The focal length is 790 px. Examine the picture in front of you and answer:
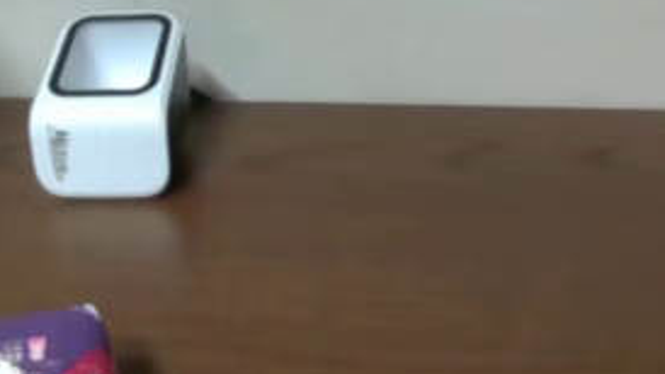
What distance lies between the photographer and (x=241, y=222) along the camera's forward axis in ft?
1.531

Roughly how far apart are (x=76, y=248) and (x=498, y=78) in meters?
0.325

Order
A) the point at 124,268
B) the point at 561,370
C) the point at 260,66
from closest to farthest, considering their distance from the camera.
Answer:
the point at 561,370, the point at 124,268, the point at 260,66

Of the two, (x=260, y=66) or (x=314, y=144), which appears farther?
(x=260, y=66)

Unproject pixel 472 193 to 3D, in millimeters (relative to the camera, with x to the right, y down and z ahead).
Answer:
(84, 4, 489)

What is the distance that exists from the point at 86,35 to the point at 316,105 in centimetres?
18.3

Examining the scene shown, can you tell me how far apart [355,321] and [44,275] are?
0.174 metres

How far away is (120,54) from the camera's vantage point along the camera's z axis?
50.9 centimetres

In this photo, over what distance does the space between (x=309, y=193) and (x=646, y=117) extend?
0.843 feet

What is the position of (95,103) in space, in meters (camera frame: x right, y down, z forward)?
(-0.143, -0.050, 0.468)

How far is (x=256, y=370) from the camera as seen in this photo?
1.157 ft

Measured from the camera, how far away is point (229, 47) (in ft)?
1.976

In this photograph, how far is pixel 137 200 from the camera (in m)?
0.494

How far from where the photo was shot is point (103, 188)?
0.484 m

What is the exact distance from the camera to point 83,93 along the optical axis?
1.563ft

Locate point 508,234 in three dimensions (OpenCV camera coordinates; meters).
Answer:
(0.098, 0.027, 0.450)

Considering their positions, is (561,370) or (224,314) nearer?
(561,370)

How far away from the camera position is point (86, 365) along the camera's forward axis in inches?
11.02

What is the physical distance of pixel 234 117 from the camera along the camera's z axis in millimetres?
599

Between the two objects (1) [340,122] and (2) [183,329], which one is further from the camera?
(1) [340,122]

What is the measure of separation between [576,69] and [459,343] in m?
0.286

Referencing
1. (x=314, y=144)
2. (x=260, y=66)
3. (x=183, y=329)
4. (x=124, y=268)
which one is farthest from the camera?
(x=260, y=66)

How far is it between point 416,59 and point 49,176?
0.274 meters
